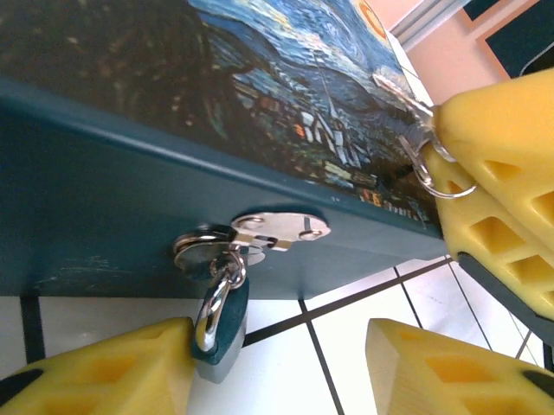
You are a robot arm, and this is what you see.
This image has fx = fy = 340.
the surface at (54, 127)/the surface at (251, 38) farther from lens - the surface at (251, 38)
farther from lens, the surface at (460, 348) or the surface at (515, 43) - the surface at (515, 43)
sensor-to-surface at (323, 36) distance - 0.099 meters
the surface at (181, 334) farther than the surface at (190, 51) by - 0.026 meters
the hasp at (268, 229) depth value - 0.067 meters
